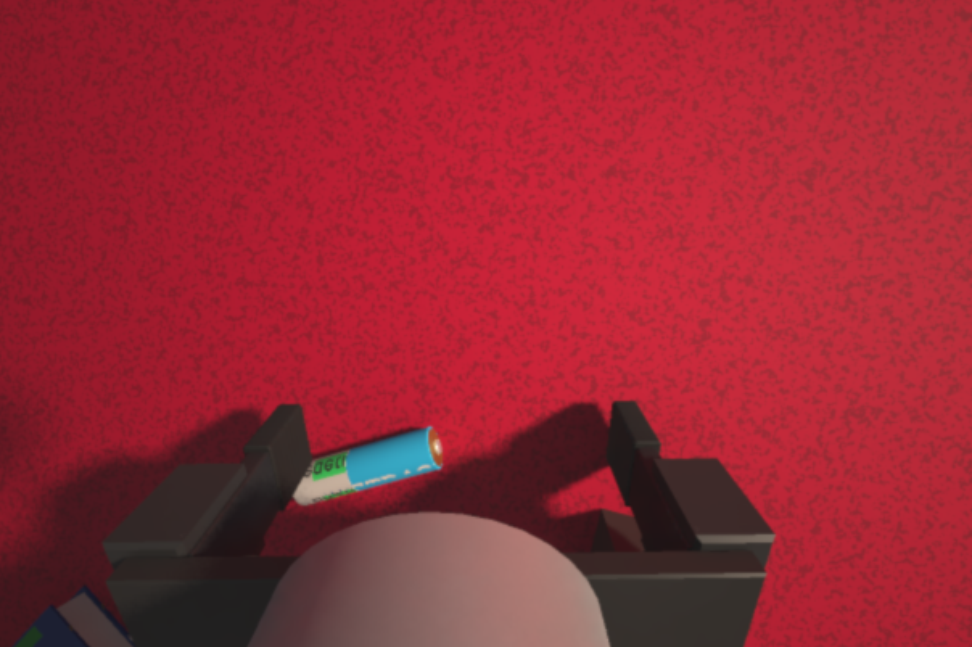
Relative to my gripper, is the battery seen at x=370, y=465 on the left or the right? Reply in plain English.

Relative to my fingers, the battery seen at x=370, y=465 is on my left.

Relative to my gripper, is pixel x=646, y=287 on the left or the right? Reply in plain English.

Relative to my fingers, pixel x=646, y=287 is on my right.

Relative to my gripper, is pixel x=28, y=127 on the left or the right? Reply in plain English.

Relative to my fingers, pixel x=28, y=127 is on my left.

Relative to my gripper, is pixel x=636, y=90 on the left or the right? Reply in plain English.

Relative to my fingers, pixel x=636, y=90 is on my right.

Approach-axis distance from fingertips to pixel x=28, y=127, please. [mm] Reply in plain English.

The approach-axis offset between the TCP and pixel x=28, y=127 is 67 mm.

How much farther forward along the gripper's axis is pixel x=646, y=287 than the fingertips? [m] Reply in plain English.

Depth-wise, along the approach, pixel x=646, y=287 lies in front of the fingers by 0.020 m.

